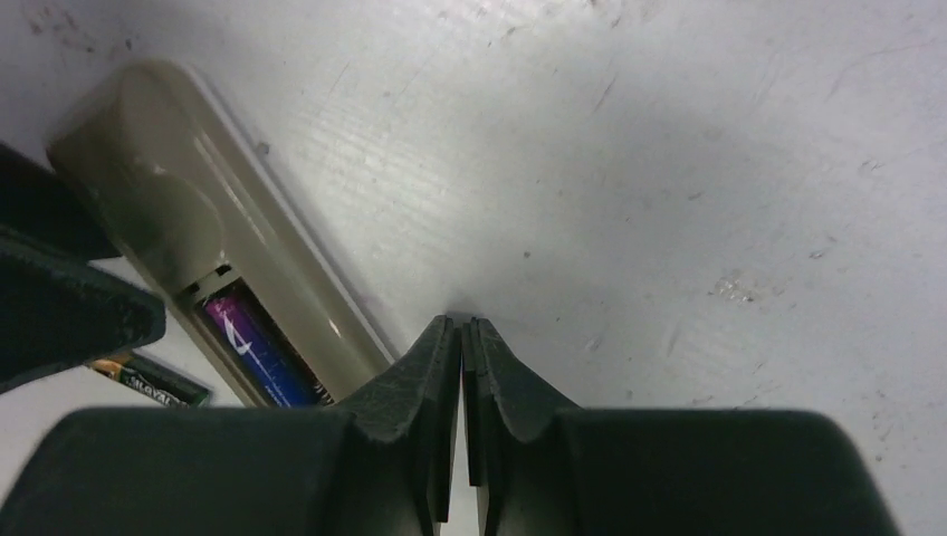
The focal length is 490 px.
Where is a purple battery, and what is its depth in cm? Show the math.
Position in the image: (231, 306)
Edge pixels: (244, 364), (282, 337)
Size in pixels = √((282 - 244)² + (364 - 337)²) = 47 px
True size ≈ 1.3 cm
Distance from the camera = focal length · true size / size in pixels = 490 · 1.3 / 47 = 13.6 cm
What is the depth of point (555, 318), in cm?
14.5
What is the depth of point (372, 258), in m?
0.146
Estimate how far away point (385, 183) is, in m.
0.138
